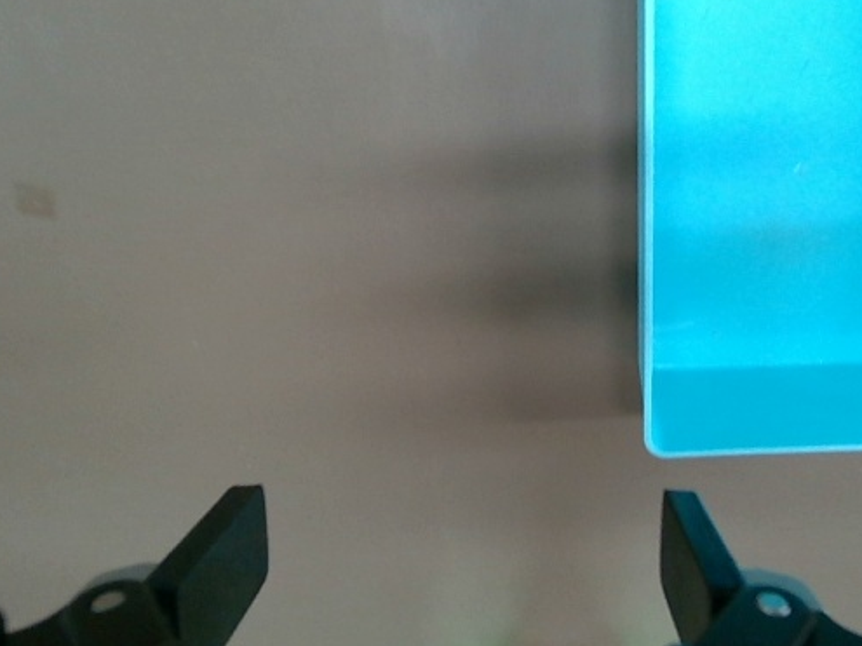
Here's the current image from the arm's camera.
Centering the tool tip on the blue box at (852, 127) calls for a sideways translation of 243 mm right.
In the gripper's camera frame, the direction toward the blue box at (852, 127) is up.
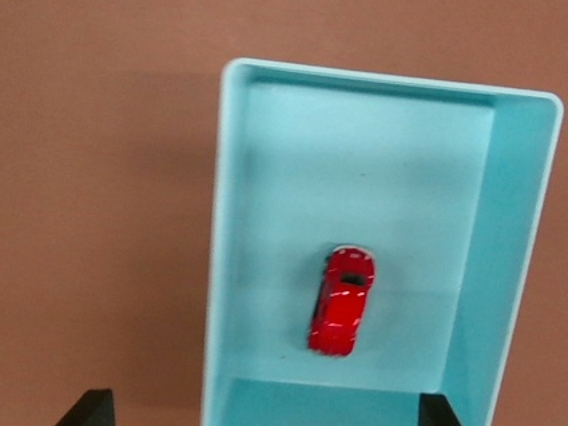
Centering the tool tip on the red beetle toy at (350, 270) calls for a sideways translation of 53 mm right.
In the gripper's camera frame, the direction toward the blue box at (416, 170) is up.
